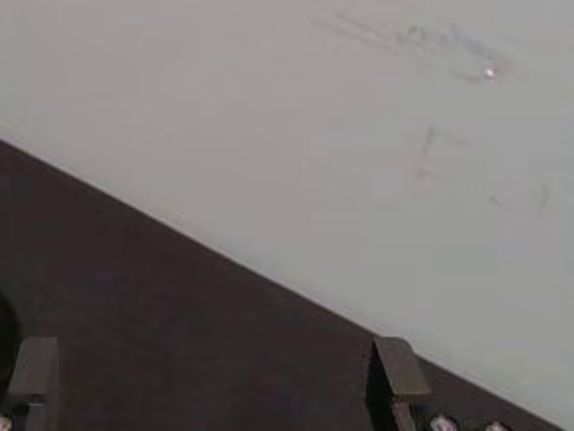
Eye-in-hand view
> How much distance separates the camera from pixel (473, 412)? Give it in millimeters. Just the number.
419
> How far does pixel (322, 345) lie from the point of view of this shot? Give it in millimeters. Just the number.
411
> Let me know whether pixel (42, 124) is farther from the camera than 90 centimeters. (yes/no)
No
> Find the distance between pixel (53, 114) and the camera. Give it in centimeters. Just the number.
42.9
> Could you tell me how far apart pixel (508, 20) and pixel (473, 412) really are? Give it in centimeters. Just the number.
19.8
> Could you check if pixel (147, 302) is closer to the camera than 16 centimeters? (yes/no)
No
